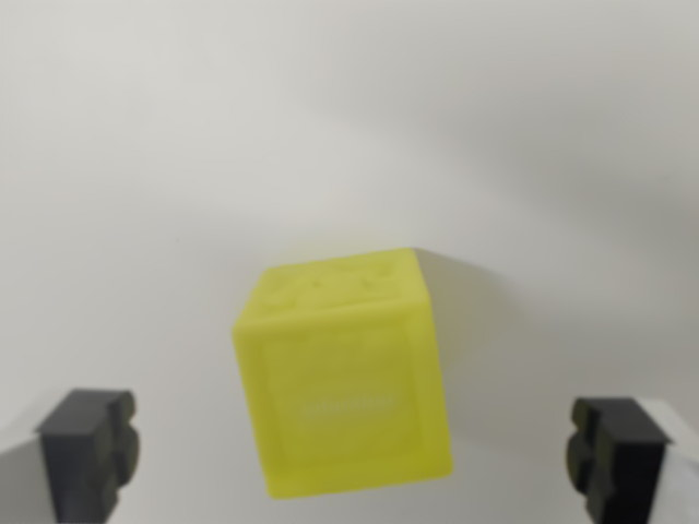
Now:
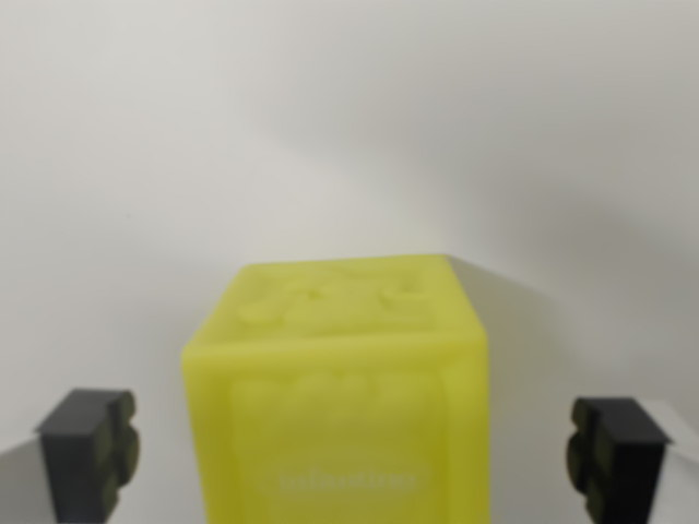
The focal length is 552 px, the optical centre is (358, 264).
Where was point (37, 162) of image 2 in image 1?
[114, 203]
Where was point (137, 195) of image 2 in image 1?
[187, 221]
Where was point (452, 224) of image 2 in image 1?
[421, 221]
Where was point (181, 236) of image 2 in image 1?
[221, 248]
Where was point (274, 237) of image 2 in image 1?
[290, 242]
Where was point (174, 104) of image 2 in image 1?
[209, 152]
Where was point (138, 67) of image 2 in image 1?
[181, 128]
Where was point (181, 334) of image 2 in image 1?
[227, 321]
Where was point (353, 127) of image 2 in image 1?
[340, 157]
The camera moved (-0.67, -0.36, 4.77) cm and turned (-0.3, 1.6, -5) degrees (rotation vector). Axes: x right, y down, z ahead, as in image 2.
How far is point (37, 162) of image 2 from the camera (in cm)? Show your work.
Same point in image 1: (114, 203)
Lens distortion: small
Corrected for the turn = (114, 203) rotated by (0.3, -1.6, 5) degrees = (102, 177)
Shift in x = 102 − 37 = 65 px
Pixels from centre = 102 − 358 = -256 px
Depth = (focal length × move right − pixels from centre × move ahead) ÷ shift = (552 × (-0.67) − (-256) × 4.77) ÷ 65 = (-369.84 − (-1221.12)) ÷ 65 = 851.28 ÷ 65 = 13.1 cm
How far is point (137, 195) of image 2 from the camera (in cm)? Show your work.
Same point in image 1: (187, 221)
Lens distortion: small
Corrected for the turn = (187, 221) rotated by (0.3, -1.6, 5) degrees = (174, 202)
Shift in x = 174 − 137 = 37 px
Pixels from centre = 174 − 358 = -184 px
Depth = (focal length × move right − pixels from centre × move ahead) ÷ shift = (552 × (-0.67) − (-184) × 4.77) ÷ 37 = (-369.84 − (-877.68)) ÷ 37 = 507.84 ÷ 37 = 13.7 cm
